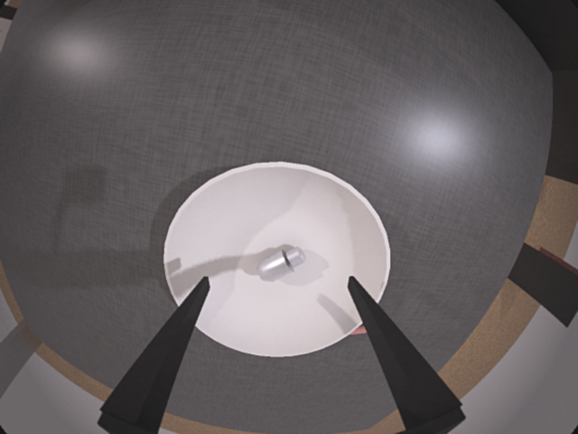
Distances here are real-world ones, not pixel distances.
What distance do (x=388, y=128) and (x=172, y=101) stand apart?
18.2 centimetres

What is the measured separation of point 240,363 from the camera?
0.244 meters

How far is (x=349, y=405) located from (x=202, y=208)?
44.2cm

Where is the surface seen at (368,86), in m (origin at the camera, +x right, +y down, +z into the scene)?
(0.064, -0.106, 0.151)

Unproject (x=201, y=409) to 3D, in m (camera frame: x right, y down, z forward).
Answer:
(-0.175, 0.385, 0.301)

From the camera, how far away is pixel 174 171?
0.166 metres

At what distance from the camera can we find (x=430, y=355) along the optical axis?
27.3cm

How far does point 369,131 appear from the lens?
163mm

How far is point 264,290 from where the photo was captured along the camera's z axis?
200 mm

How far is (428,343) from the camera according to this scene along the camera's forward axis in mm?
258

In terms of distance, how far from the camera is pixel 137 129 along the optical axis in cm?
15.2

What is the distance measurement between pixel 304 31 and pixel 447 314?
1.232ft

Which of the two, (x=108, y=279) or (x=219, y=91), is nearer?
(x=219, y=91)

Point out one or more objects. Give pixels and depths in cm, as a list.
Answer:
- bowl (264,227): 18.1 cm
- plug (280,264): 17.0 cm

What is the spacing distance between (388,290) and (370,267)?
67 millimetres

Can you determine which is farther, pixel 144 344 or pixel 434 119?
pixel 144 344

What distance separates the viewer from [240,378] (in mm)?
256

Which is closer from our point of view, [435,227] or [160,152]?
[160,152]
